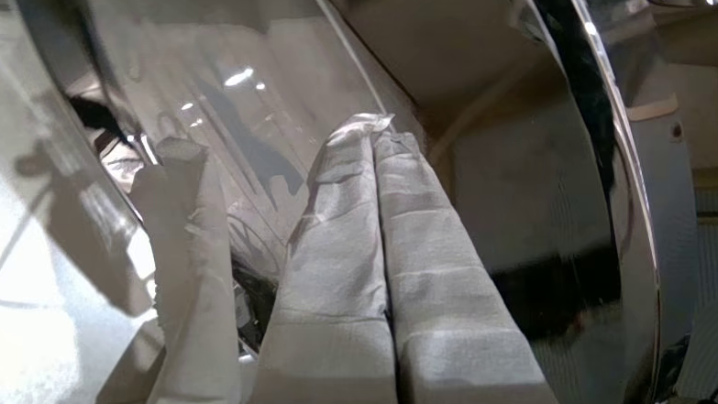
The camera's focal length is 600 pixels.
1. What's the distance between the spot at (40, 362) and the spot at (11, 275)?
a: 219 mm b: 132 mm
b
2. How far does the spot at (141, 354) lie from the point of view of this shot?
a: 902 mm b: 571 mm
a
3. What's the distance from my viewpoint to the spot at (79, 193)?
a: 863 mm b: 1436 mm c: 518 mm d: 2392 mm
a
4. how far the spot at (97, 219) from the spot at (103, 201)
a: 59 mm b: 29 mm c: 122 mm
b
